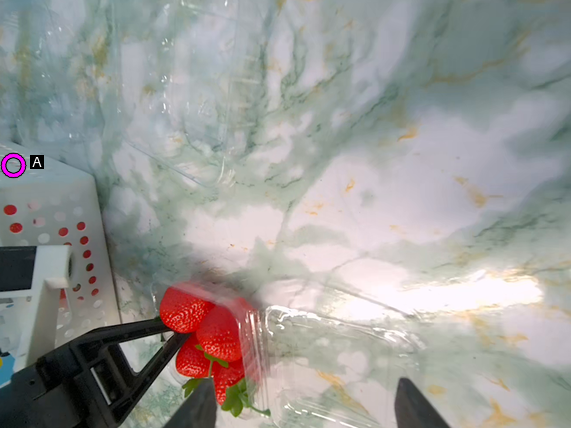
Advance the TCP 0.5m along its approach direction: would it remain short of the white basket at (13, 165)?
no
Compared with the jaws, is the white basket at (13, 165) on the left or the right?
left
